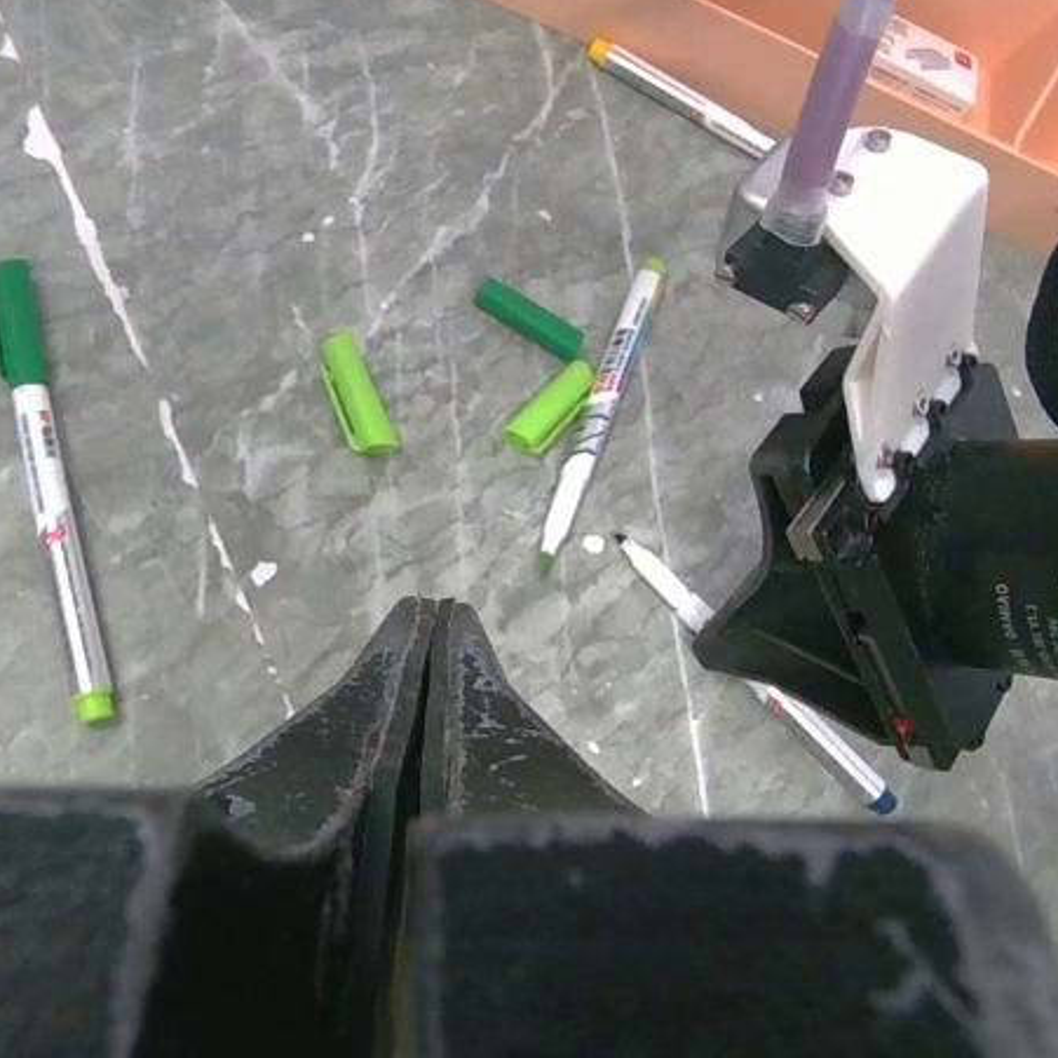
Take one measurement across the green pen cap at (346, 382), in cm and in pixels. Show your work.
Physical size: about 4.3 cm
Endpoints: (327, 338), (378, 454)
Apparent size = sqrt((378 - 327)^2 + (454 - 338)^2) = 127 px
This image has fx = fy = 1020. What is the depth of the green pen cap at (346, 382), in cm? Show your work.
Distance = focal length * physical size / apparent size = 1020 * 4.3 / 127 = 34.5 cm
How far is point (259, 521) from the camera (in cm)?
31.5
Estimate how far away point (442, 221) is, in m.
0.37
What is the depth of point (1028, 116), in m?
0.43
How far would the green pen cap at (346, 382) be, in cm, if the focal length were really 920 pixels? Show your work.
Distance = focal length * physical size / apparent size = 920 * 4.3 / 127 = 31.1 cm
